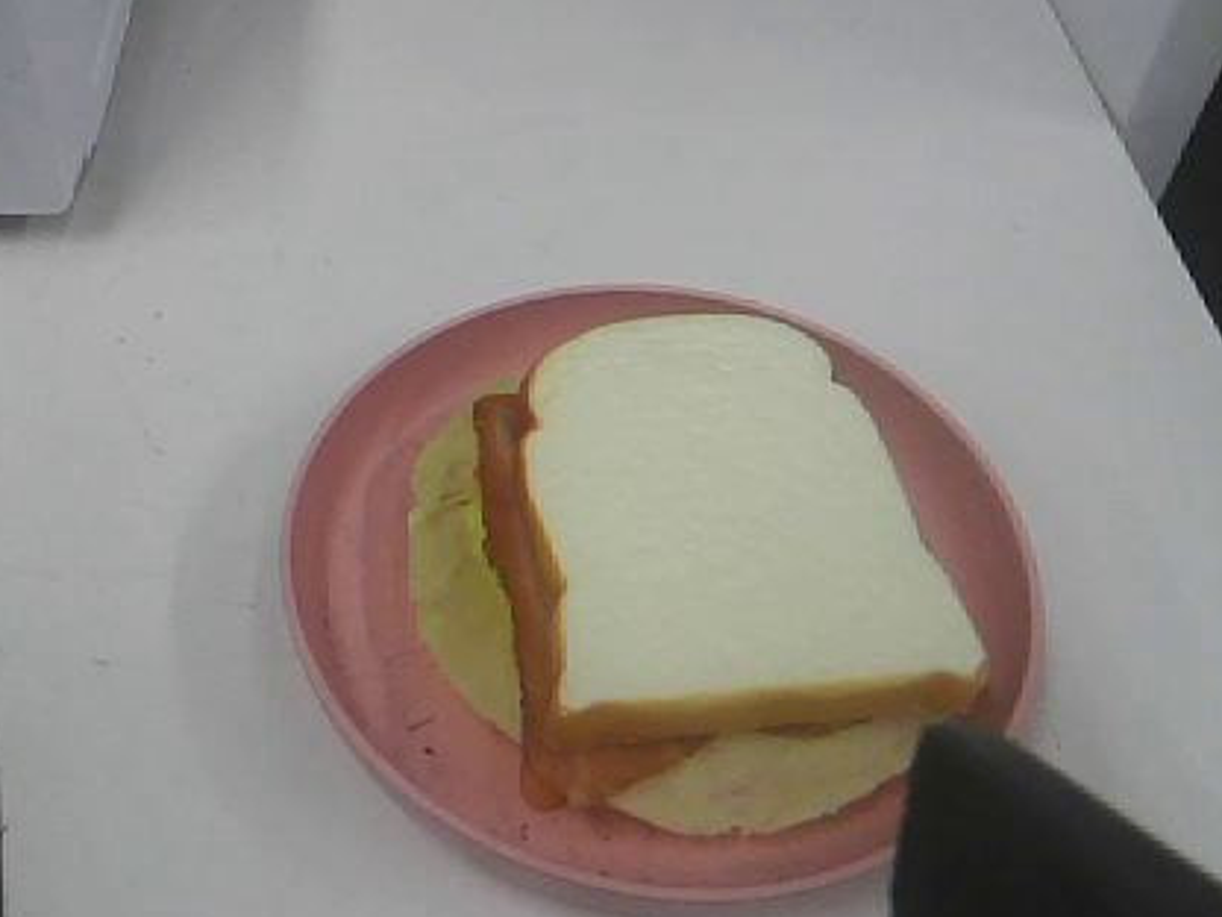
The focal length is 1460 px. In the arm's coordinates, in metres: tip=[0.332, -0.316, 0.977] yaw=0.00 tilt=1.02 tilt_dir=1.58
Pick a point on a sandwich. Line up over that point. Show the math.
Sandwich: at (729, 556)
Where the gripper would land: below the picture
Error right in the picture ~ 0.076 m
Error up in the picture ~ 0.160 m
Picture right, in the arm's axes = (cos(yaw), sin(yaw)) = (cos(0.00), sin(0.00)) = (1.000, 0.000)
Picture up, in the arm's axes = (-sin(yaw), cos(yaw)) = (0.000, 1.000)
Move = error right * picture right + error up * picture up = 0.076 * (1.000, 0.000) + 0.160 * (0.000, 1.000) = (0.076, 0.160) m
New position = tip + move = (0.332, -0.316) + (0.076, 0.160) = (0.408, -0.156) m
Length of the move = sqrt(0.076**2 + 0.160**2) = 0.177 m
Already lined up (within 0.02 m)? 0.177 >= 0.02, so no
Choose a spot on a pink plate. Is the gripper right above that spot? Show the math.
Pink plate: at (348, 545)
Where the gripper would land: below the picture
Error right in the picture ~ -0.026 m
Error up in the picture ~ 0.194 m
Picture right, in the arm's axes = (cos(yaw), sin(yaw)) = (cos(0.00), sin(0.00)) = (1.000, 0.000)
Picture up, in the arm's axes = (-sin(yaw), cos(yaw)) = (0.000, 1.000)
Move = error right * picture right + error up * picture up = -0.026 * (1.000, 0.000) + 0.194 * (0.000, 1.000) = (-0.026, 0.194) m
New position = tip + move = (0.332, -0.316) + (-0.026, 0.194) = (0.306, -0.122) m
Length of the move = sqrt((-0.026)**2 + 0.194**2) = 0.196 m
Lined up (within 0.02 m)? 0.196 >= 0.02, so no
